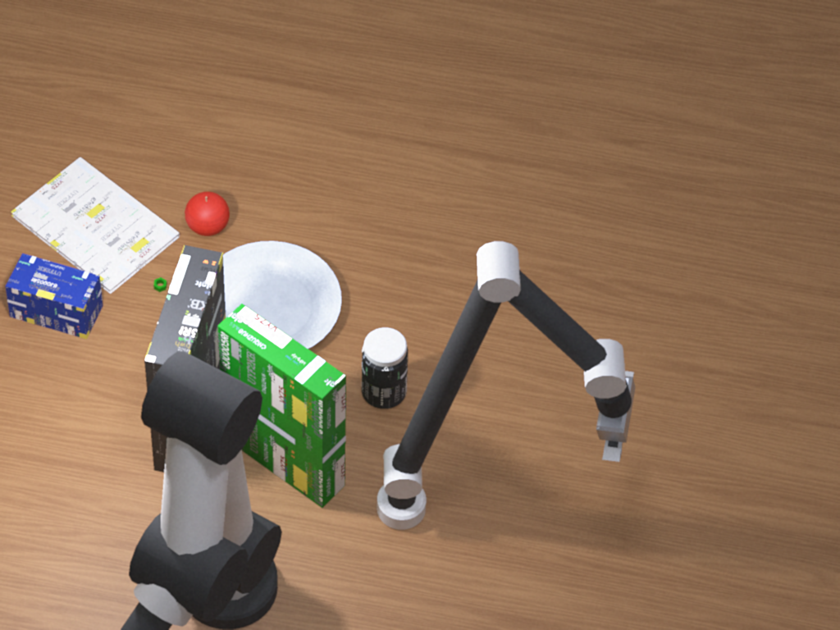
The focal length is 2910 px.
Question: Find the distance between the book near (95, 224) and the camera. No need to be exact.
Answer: roughly 15 ft

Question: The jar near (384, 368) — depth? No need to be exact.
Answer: roughly 14 ft

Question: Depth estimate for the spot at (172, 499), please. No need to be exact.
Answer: roughly 12 ft

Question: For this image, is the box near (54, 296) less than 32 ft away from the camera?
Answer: yes

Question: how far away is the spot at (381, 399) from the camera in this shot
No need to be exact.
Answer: roughly 14 ft

